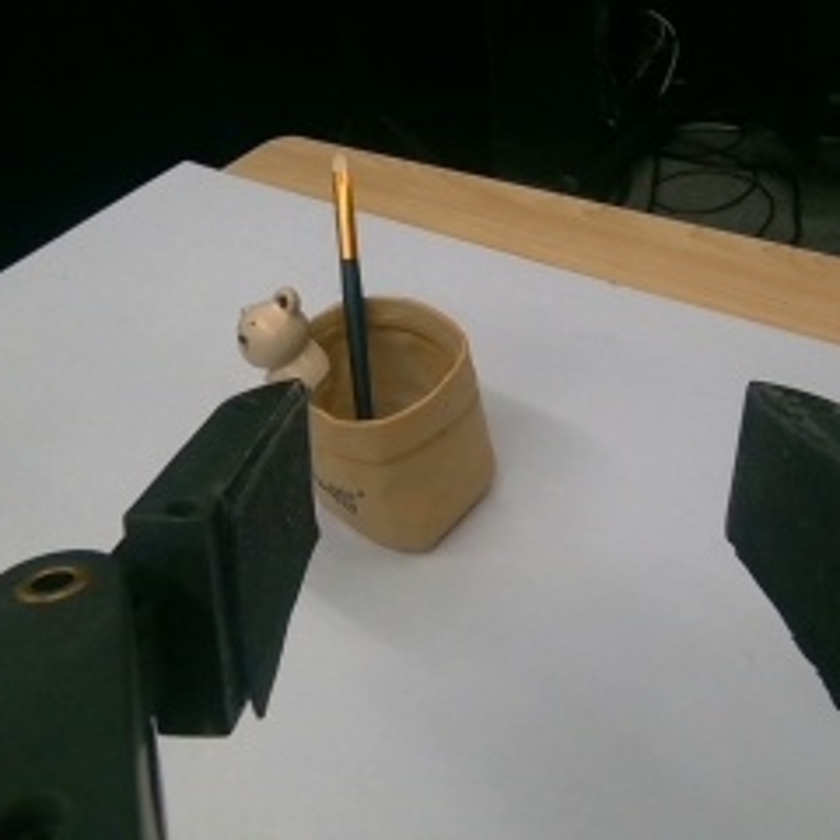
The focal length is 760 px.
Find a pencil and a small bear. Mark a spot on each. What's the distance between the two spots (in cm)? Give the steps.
Pencil: pixel (355, 306), depth ≈ 30.0 cm
Small bear: pixel (278, 348), depth ≈ 27.3 cm
Gap in the image plane ≈ 3.0 cm
Depth gap = 30.0 − 27.3 = 2.7 cm
Distance = √(gap in the image plane² + depth gap²) = √(3.0² + 2.7²) = 4.0 cm
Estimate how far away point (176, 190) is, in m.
0.595
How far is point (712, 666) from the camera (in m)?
0.258
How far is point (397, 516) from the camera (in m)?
0.292
